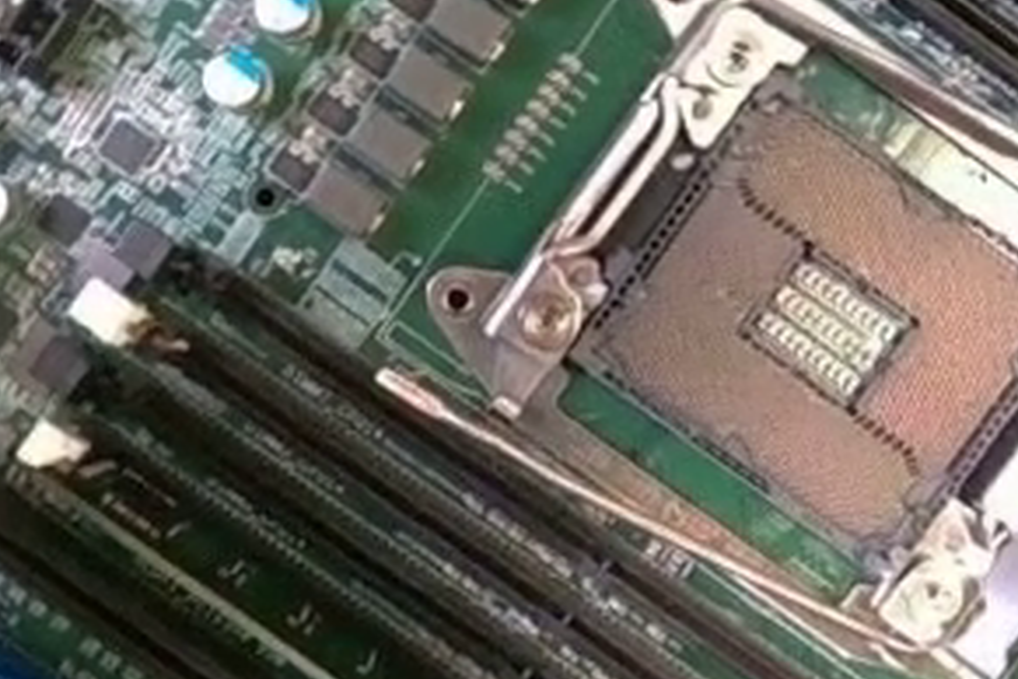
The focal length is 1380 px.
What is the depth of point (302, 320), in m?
0.206
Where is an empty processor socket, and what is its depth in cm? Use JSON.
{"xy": [820, 330], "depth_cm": 20.5}
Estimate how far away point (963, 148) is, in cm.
20.2
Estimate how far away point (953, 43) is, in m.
0.201
